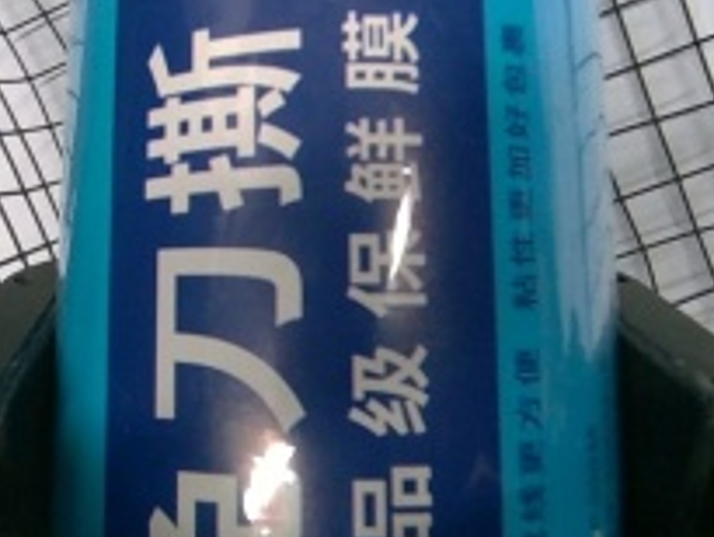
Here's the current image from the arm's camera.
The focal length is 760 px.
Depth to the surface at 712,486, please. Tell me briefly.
Close to 70 millimeters.

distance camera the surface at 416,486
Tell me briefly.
55 millimeters, roughly.

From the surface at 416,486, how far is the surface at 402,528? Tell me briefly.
It's about 3 millimeters.

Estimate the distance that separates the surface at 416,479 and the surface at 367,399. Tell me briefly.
Close to 7 millimeters.

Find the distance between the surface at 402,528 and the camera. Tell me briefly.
I'd estimate 55 millimeters.

